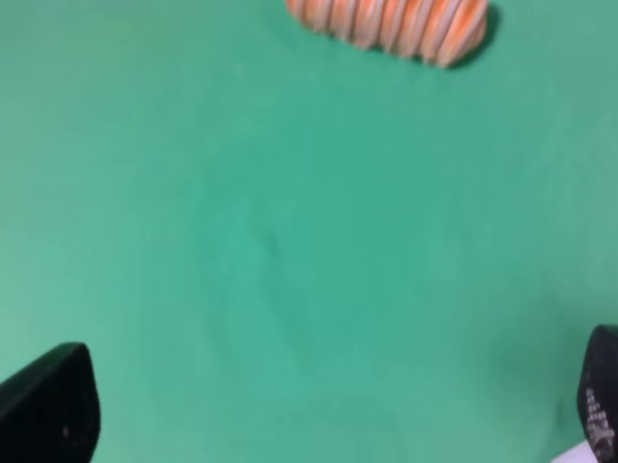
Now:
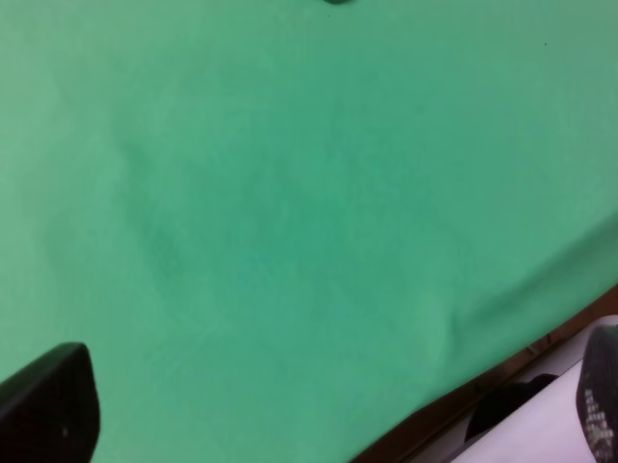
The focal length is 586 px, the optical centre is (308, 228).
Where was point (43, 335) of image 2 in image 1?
[208, 399]
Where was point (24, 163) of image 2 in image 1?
[178, 246]
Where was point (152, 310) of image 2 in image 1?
[290, 381]
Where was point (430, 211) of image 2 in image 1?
[541, 291]
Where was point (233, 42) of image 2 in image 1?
[350, 114]
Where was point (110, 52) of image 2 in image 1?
[240, 132]
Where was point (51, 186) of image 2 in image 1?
[202, 268]
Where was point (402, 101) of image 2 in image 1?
[518, 171]
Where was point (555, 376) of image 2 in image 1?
out of view
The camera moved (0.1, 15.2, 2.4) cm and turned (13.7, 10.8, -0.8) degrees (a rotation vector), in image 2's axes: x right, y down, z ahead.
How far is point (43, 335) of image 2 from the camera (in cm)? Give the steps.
In image 1: (208, 399)
Lens distortion: small
With the camera's turn undone = (208, 399) rotated by (-13.7, -10.8, 0.8) degrees = (66, 579)
Shift in y = 579 - 335 = 244 px
Pixels from centre = 579 - 228 = 351 px
Depth = (focal length * move down - pixels from centre * move ahead) / shift = (586 * 15.2 - 351 * 2.4) / 244 = (8907.2 - 842.4) / 244 = 8064.8 / 244 = 33.1 cm
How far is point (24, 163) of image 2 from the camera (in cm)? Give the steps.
In image 1: (178, 246)
Lens distortion: small
With the camera's turn undone = (178, 246) rotated by (-13.7, -10.8, 0.8) degrees = (46, 394)
Shift in y = 394 - 163 = 231 px
Pixels from centre = 394 - 228 = 166 px
Depth = (focal length * move down - pixels from centre * move ahead) / shift = (586 * 15.2 - 166 * 2.4) / 231 = (8907.2 - 398.4) / 231 = 8508.8 / 231 = 36.8 cm
